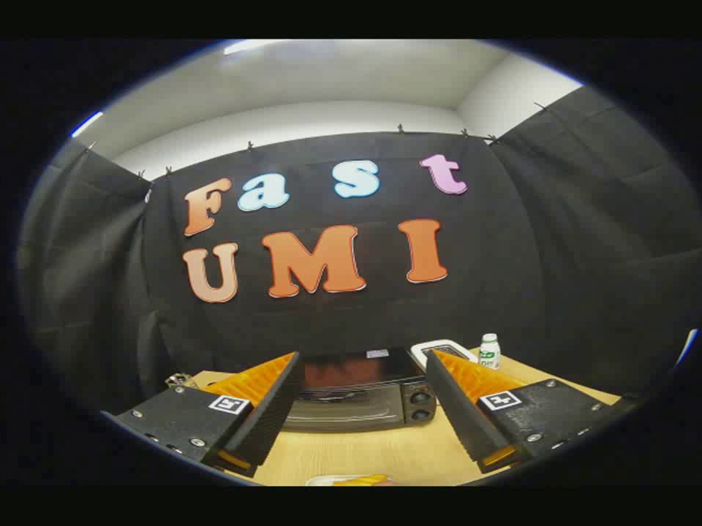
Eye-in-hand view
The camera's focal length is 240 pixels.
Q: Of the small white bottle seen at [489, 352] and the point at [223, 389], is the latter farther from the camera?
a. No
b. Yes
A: a.
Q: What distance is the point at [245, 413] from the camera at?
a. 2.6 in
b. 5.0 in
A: a.
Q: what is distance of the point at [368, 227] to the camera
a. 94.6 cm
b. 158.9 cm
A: a.
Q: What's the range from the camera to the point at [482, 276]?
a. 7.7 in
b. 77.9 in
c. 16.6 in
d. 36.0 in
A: d.
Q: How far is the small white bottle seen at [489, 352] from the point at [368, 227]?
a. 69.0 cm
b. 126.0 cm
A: a.
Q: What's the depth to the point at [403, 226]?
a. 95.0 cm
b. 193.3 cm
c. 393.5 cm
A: a.
